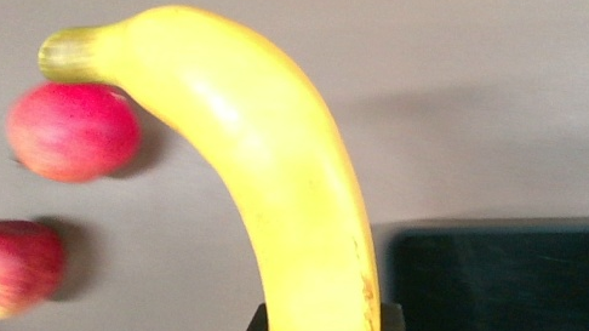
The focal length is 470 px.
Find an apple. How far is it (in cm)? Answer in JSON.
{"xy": [16, 257], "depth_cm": 32.9}
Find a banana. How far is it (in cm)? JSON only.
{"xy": [201, 72], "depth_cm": 11.9}
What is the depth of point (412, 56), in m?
0.36
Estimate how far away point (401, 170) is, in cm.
35.9
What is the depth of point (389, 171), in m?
0.36
